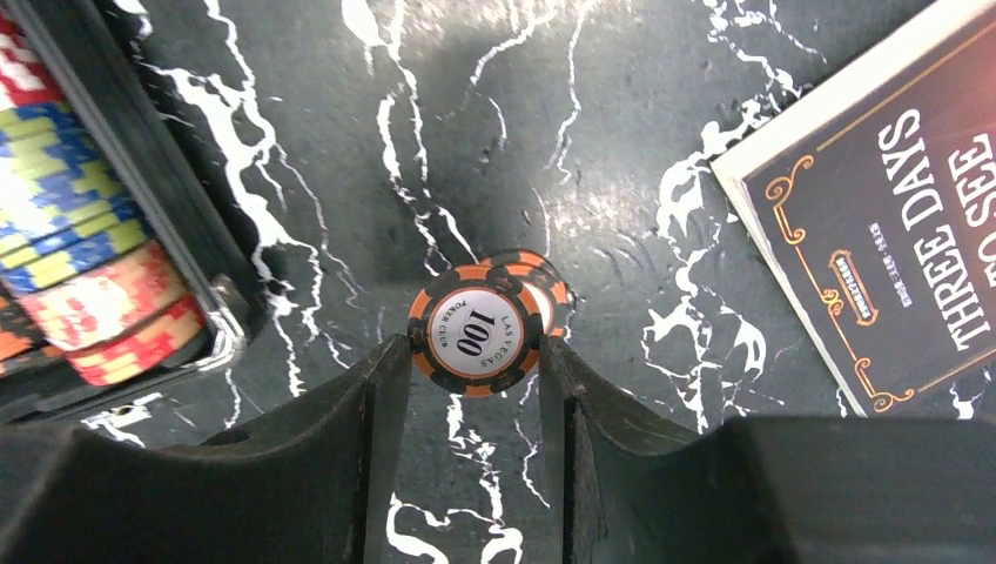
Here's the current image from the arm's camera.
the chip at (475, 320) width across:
0.038m
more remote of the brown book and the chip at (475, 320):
The brown book
